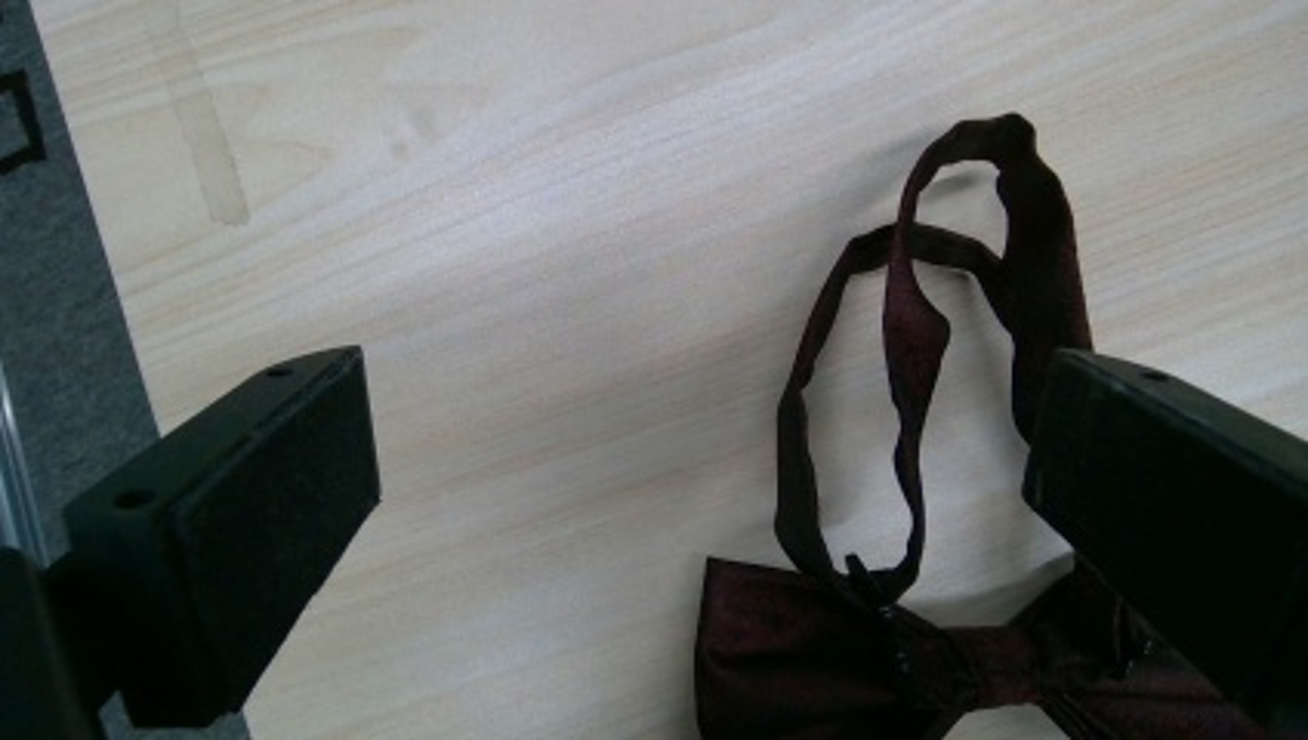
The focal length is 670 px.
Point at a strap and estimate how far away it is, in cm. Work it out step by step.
Pixel: (1028, 282)
Edge pixels: (781, 539), (1059, 188)
Size in the image = √((1059 - 781)² + (539 - 188)²) = 448 px
Physical size ≈ 9.3 cm
Distance = focal length × physical size / size in the image = 670 × 9.3 / 448 = 13.9 cm
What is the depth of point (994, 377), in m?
0.16
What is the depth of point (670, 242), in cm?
15.9
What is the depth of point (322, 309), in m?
0.16
